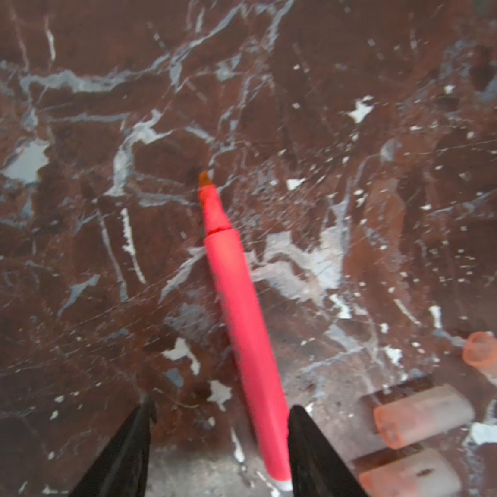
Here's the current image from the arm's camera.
With respect to the fingertips, the translucent pale cap @ (432, 412) shows up on the right side of the frame.
From the camera's view, the hand is located, with respect to the translucent pen cap @ (489, 354), on the left.
direction to move the pink-red marker pen @ (224, 249) to reach the translucent pen cap @ (489, 354), left or right: right
Toward the pink-red marker pen @ (224, 249), the translucent pale cap @ (432, 412) must move in the image in this vertical direction: up.
The answer for where the pink-red marker pen @ (224, 249) is vertically in the image relative to the translucent pen cap @ (489, 354) is up.
